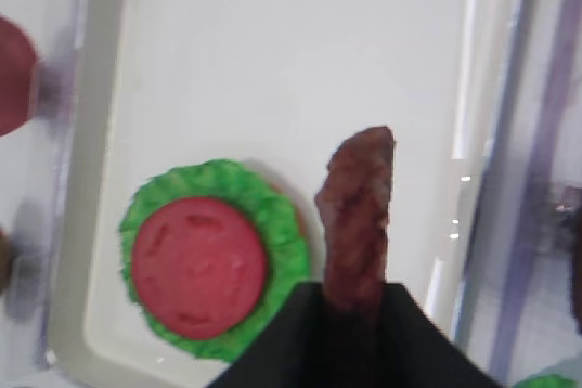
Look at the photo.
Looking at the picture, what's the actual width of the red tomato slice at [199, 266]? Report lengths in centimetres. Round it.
8 centimeters wide.

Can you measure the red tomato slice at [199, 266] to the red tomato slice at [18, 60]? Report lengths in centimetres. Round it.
About 17 centimeters apart.

